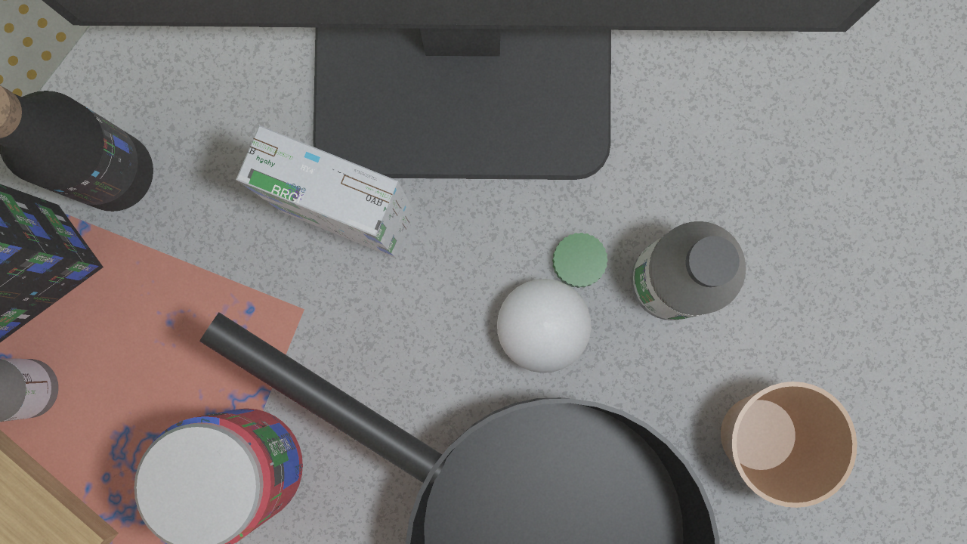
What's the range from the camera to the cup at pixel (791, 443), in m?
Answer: 0.877 m
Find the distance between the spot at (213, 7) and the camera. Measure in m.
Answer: 0.742 m
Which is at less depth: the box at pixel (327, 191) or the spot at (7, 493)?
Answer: the box at pixel (327, 191)
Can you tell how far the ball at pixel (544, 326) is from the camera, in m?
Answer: 0.822 m
